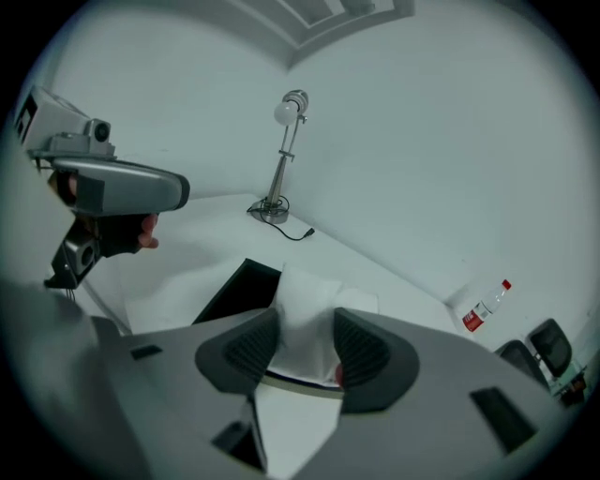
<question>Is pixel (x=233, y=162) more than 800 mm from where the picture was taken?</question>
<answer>No.</answer>
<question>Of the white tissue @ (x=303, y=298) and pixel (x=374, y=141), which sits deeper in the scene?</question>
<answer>Pixel (x=374, y=141).</answer>
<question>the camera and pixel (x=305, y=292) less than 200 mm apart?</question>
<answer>Yes.</answer>
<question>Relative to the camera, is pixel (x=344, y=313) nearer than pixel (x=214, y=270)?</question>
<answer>Yes.</answer>
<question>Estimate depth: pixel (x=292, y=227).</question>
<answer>536 mm.</answer>
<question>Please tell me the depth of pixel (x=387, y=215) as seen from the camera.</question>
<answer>450 mm.</answer>
